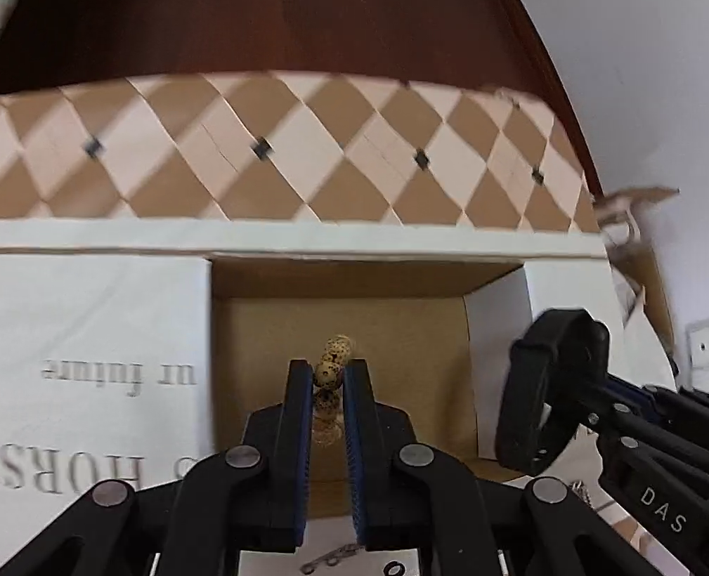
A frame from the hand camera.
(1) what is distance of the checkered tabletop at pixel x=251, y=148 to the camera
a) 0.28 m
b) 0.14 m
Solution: a) 0.28 m
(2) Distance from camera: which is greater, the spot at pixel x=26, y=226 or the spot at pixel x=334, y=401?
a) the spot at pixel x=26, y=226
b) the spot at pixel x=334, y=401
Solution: a) the spot at pixel x=26, y=226
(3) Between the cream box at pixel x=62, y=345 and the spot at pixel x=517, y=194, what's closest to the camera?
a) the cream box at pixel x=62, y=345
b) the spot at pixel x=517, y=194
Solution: a) the cream box at pixel x=62, y=345
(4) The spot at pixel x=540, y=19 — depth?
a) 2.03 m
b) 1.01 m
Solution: b) 1.01 m
